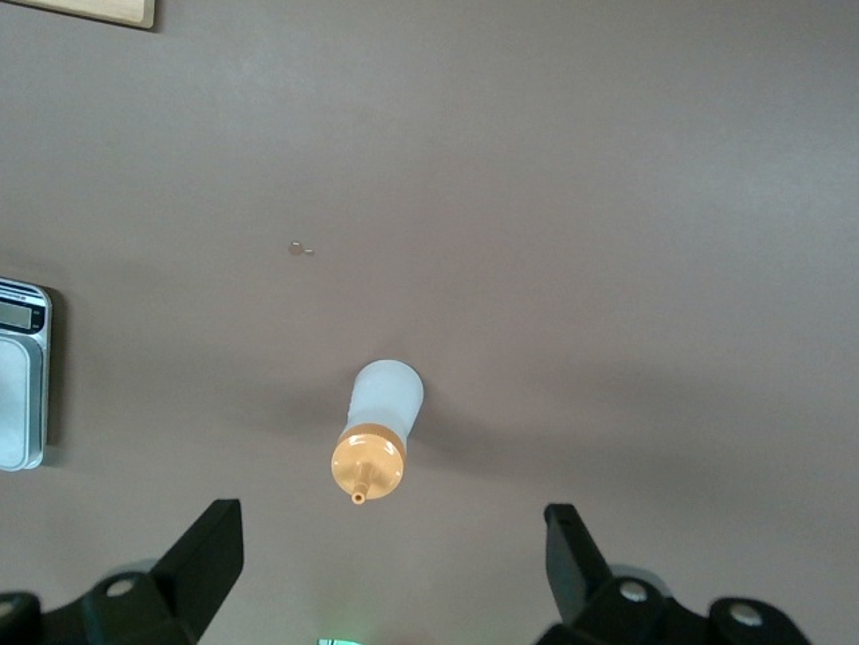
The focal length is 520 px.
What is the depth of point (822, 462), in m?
0.523
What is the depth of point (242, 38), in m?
0.467
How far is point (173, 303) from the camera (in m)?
0.526
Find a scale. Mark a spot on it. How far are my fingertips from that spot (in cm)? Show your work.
Where the fingertips would meet: at (398, 514), depth ~ 16.4 cm
Scale: at (24, 303), depth ~ 51.4 cm
Ahead = object depth - fingertip depth = 51.4 - 16.4 = 35.0 cm
Right of the fingertips ~ -39.7 cm
Down from the fingertips ~ -8.2 cm
Total distance = sqrt(ahead**2 + right**2 + down**2) = sqrt(35.0**2 + (-39.7)**2 + (-8.2)**2) = 53.6 cm
